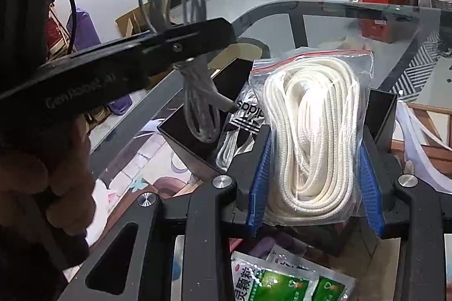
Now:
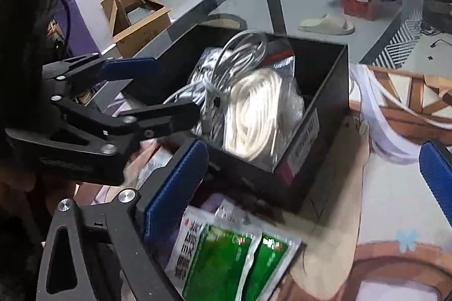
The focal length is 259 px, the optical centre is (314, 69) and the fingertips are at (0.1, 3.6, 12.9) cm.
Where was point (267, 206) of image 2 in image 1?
[319, 251]
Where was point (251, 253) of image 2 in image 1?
[308, 296]
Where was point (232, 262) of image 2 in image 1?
out of view
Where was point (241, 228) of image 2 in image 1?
[297, 271]
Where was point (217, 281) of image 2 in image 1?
out of view
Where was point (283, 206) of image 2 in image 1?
[330, 251]
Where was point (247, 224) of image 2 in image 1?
[302, 268]
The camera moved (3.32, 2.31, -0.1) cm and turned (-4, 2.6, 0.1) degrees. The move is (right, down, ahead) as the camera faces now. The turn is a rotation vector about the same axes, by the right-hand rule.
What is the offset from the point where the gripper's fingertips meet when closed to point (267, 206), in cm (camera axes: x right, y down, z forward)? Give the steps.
In image 1: (319, 251)
Lens distortion: too large to triangulate
Depth by eye ≈ 17.8 cm
Right of the camera ≈ -3.6 cm
Down from the camera ≈ 10.6 cm
Offset = (right, down, depth) - fingertips = (-3.6, 10.6, 17.8) - (0.1, 3.6, 12.9) = (-3.7, 7.0, 4.9) cm
If I closed now, would that point be between the fingertips? no
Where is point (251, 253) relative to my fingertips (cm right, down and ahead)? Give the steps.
In image 1: (308, 296)
Lens distortion: too large to triangulate
Depth by eye ≈ 14.0 cm
Right of the camera ≈ -4.3 cm
Down from the camera ≈ 12.6 cm
Offset = (right, down, depth) - fingertips = (-4.3, 12.6, 14.0) - (0.1, 3.6, 12.9) = (-4.4, 9.0, 1.1) cm
If I closed now, would that point be between the fingertips? no
